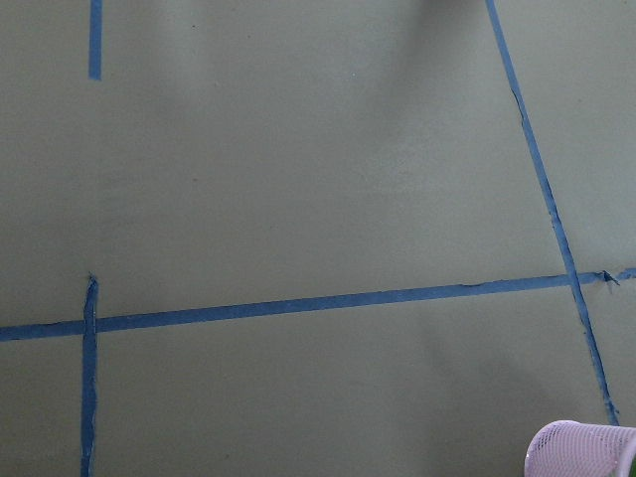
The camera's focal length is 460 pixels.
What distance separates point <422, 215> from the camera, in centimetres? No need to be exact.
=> 41
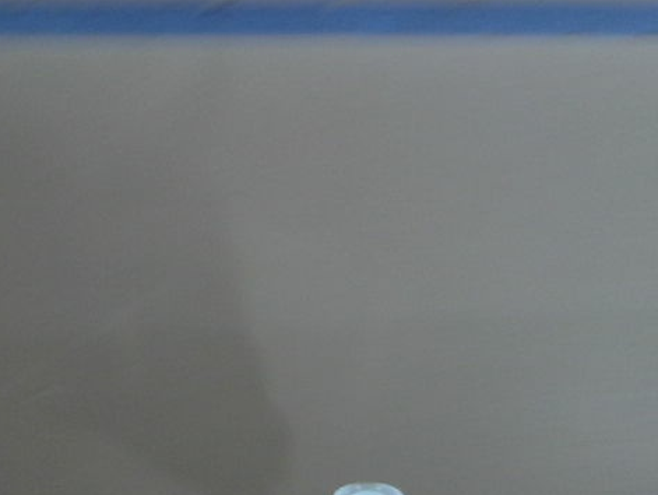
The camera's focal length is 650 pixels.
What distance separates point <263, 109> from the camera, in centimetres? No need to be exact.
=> 18
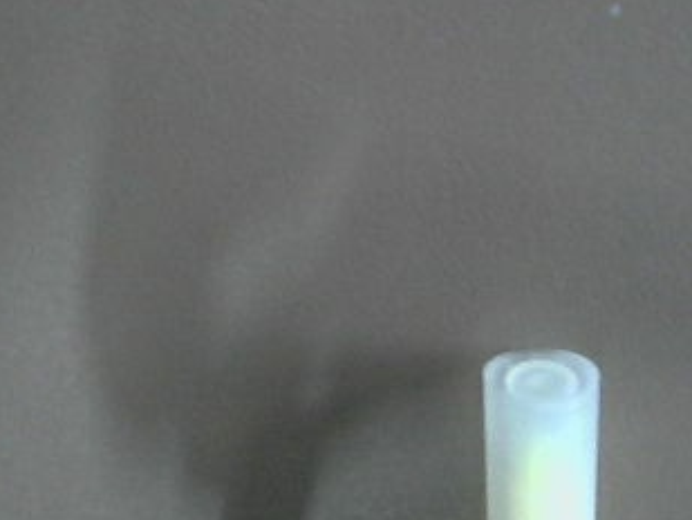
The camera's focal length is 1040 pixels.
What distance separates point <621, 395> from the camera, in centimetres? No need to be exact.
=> 15
